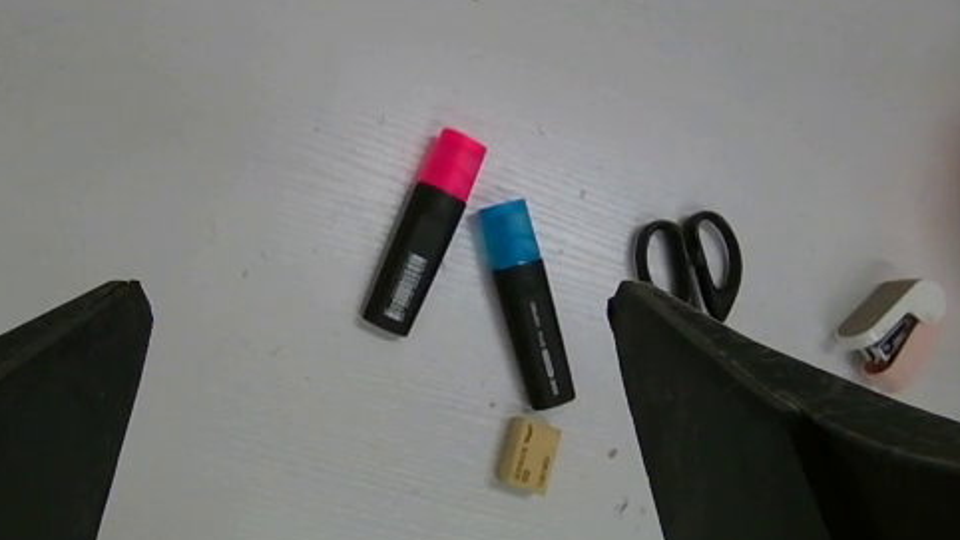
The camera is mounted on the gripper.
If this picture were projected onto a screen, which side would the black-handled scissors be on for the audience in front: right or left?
right
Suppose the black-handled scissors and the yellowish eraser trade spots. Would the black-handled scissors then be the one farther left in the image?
yes
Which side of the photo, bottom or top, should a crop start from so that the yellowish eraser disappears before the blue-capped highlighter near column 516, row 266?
bottom
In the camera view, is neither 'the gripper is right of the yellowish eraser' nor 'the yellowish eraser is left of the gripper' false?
no
